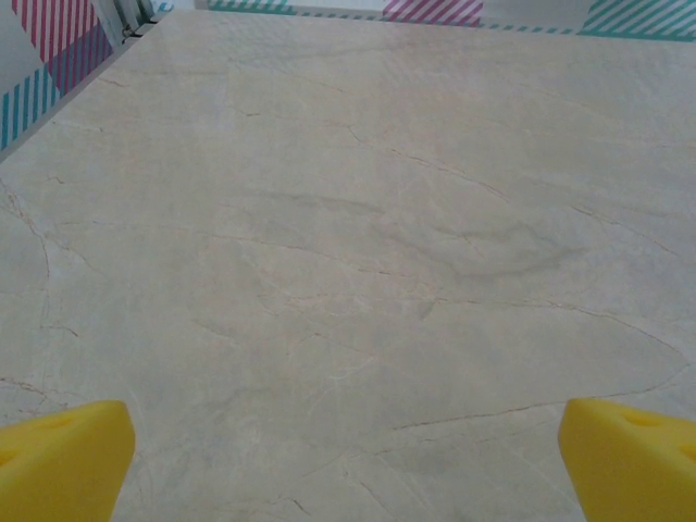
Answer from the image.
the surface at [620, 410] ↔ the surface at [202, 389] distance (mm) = 134
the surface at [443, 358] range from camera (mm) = 168
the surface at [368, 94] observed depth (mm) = 293
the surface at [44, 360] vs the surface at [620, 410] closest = surface at [620, 410]
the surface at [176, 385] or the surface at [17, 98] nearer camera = surface at [176, 385]
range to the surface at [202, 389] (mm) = 161
